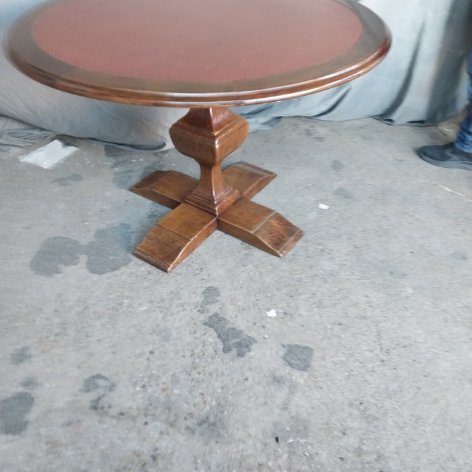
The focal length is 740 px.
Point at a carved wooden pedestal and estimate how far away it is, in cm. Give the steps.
Position in the image: (210, 194)
Edge pixels: (171, 270), (214, 108)
Apparent size = √((214 - 171)² + (270 - 108)²) = 168 px
Real size ≈ 61.2 cm
Depth = focal length · real size / apparent size = 740 · 61.2 / 168 = 269.6 cm
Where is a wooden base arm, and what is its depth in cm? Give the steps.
Position in the image: (259, 227)
Edge pixels: (224, 212), (296, 241)
Apparent size = √((296 - 224)² + (241 - 212)²) = 78 px
Real size ≈ 28.5 cm
Depth = focal length · real size / apparent size = 740 · 28.5 / 78 = 270.4 cm
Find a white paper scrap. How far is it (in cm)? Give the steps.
Position in the image: (48, 154)
Edge pixels: (19, 160), (77, 148)
Apparent size = √((77 - 19)² + (160 - 148)²) = 59 px
Real size ≈ 25.4 cm
Depth = focal length · real size / apparent size = 740 · 25.4 / 59 = 318.6 cm
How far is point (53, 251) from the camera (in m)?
2.681
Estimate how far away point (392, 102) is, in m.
3.476
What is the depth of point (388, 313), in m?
2.506
